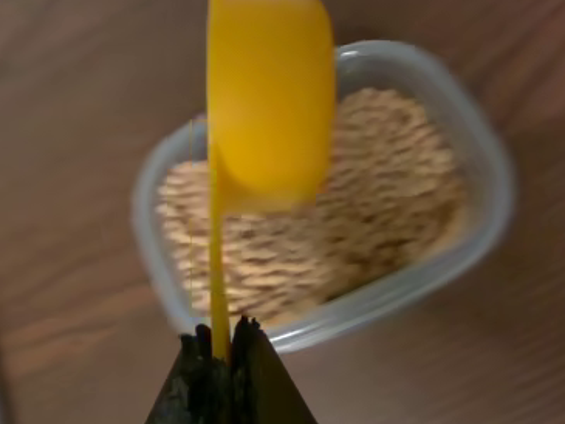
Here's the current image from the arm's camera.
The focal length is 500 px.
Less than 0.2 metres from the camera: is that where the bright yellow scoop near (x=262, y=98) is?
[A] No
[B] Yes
B
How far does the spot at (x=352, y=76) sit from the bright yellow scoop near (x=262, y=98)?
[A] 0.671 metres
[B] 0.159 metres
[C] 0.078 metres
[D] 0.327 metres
B
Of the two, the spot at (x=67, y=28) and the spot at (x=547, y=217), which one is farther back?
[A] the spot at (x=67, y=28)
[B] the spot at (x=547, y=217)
A
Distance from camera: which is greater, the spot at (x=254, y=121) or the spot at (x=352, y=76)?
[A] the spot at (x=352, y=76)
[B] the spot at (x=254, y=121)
A
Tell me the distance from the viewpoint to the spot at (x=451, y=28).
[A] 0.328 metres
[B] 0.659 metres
A
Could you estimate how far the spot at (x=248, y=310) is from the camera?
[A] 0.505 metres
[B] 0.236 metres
B
